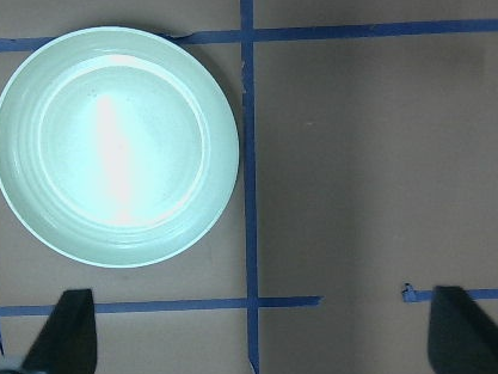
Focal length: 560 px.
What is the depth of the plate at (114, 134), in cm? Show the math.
True size ≈ 19.7 cm
Opposite edges: (115, 28), (115, 267)
Apparent size = 267 − 28 = 239 px
Depth = focal length × true size ÷ apparent size = 560 × 19.7 ÷ 239 = 46.2 cm
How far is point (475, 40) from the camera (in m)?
0.45
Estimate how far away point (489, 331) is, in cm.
11.8
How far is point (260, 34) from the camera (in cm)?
44.6
